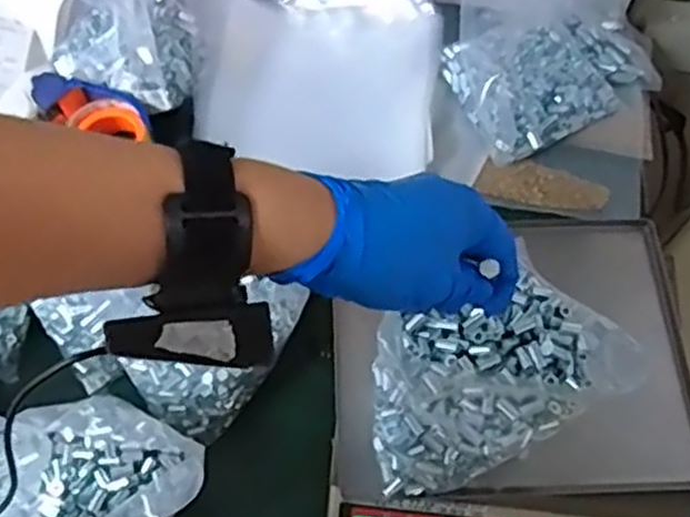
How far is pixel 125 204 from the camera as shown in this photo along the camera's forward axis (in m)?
0.296

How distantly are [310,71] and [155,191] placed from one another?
596 millimetres

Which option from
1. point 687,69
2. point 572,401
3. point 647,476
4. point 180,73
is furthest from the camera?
point 687,69

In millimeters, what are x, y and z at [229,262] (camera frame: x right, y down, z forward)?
(-49, 2, 331)

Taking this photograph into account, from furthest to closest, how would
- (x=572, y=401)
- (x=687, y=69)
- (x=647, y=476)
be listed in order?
(x=687, y=69) > (x=647, y=476) > (x=572, y=401)

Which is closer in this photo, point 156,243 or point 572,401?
point 156,243

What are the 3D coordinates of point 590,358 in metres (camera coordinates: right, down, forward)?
(0.169, 0.069, 0.532)

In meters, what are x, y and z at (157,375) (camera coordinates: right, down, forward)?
(-0.155, 0.097, 0.643)

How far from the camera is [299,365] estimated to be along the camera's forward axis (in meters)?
0.710

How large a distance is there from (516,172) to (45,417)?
0.508 metres

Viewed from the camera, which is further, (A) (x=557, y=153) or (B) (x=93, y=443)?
(A) (x=557, y=153)

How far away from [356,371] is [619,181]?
39.0 centimetres

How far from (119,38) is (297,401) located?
396 millimetres

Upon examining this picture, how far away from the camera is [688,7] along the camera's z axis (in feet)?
2.971

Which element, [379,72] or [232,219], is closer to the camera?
[232,219]

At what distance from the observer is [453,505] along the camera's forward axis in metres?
0.583

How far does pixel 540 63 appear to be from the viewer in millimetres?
828

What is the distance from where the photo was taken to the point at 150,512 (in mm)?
587

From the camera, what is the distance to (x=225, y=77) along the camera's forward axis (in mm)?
844

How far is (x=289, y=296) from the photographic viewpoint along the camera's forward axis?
0.652m

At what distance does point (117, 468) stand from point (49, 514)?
5.6cm

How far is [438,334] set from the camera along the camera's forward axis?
1.785ft

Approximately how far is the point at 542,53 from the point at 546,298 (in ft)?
1.274
